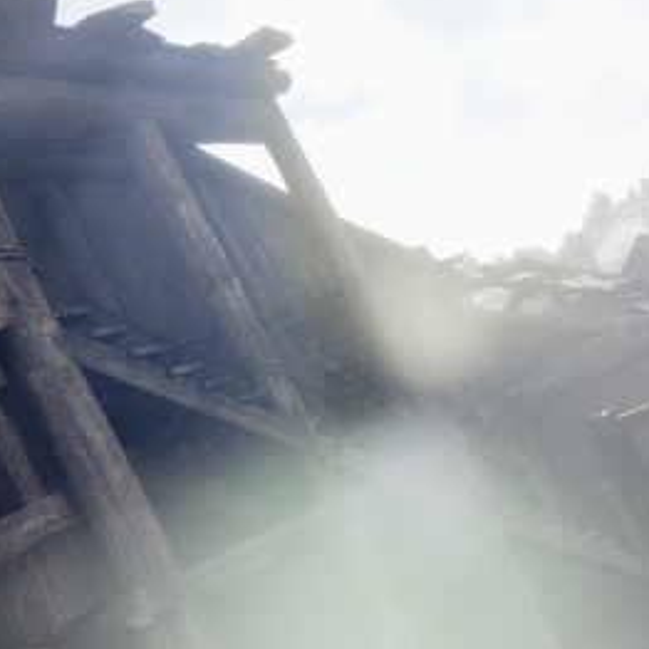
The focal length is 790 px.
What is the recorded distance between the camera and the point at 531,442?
50.0ft

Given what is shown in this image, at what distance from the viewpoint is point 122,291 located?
35.6ft

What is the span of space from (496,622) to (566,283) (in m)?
8.82

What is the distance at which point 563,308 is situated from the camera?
18.3 metres

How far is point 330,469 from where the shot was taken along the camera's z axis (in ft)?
28.3

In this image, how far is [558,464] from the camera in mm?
17996

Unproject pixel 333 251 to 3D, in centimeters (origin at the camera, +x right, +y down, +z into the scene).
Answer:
(17, -92, 1066)

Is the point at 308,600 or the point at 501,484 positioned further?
the point at 501,484

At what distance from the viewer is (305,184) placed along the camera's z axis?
1080 cm

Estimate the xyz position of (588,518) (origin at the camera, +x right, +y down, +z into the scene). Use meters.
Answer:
(6.22, 4.58, 17.62)

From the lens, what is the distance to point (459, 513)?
9782 millimetres

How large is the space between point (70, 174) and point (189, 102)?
2.21 metres

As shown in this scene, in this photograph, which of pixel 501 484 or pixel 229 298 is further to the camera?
pixel 501 484

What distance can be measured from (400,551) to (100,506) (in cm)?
595

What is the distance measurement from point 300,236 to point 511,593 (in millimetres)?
6935

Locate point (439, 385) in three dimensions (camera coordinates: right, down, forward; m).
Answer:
(2.17, 1.15, 14.35)

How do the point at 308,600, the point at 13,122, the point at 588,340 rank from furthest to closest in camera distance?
the point at 588,340 > the point at 308,600 > the point at 13,122

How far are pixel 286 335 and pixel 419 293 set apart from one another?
396 cm

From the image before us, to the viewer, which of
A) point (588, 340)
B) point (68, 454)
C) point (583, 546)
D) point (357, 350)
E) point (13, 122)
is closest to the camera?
point (68, 454)

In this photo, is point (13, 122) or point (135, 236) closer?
point (13, 122)

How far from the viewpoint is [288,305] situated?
40.2 ft

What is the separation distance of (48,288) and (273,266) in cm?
382

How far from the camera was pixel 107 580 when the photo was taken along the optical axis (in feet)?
22.5
